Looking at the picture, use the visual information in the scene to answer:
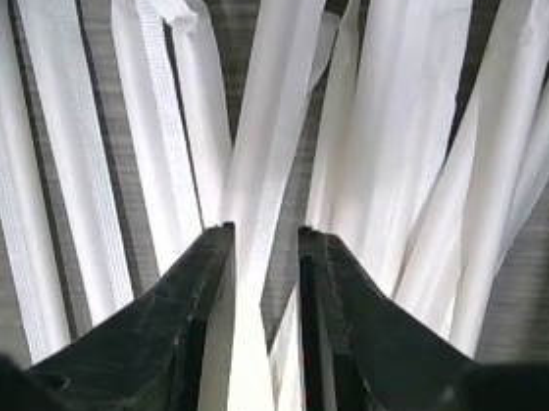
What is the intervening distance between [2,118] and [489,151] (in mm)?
110

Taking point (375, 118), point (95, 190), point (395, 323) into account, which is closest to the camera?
point (395, 323)

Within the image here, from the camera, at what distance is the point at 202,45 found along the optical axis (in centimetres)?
16.2

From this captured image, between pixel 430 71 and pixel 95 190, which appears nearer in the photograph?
pixel 430 71

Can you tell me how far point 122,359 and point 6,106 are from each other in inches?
4.24

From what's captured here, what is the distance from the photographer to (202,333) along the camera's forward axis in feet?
0.31

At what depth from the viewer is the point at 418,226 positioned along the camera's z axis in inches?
6.93

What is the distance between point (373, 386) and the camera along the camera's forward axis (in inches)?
2.92

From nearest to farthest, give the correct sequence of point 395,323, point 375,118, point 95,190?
point 395,323, point 375,118, point 95,190

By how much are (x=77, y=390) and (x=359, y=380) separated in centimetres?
2.7

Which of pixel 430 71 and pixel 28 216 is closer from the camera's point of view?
pixel 430 71

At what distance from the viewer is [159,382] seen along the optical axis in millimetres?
74

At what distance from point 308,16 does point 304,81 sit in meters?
0.01

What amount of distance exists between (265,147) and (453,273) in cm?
5.4

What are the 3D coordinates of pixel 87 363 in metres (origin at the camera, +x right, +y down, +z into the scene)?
(-0.020, 0.017, 0.082)

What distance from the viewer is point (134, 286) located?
199mm

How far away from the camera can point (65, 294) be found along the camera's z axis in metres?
0.20

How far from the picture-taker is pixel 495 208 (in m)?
0.17

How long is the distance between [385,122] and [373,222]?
0.97 inches

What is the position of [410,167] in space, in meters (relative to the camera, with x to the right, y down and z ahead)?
(0.030, -0.008, 0.167)

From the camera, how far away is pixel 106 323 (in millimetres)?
97

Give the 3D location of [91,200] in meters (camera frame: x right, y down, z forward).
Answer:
(-0.044, -0.001, 0.185)
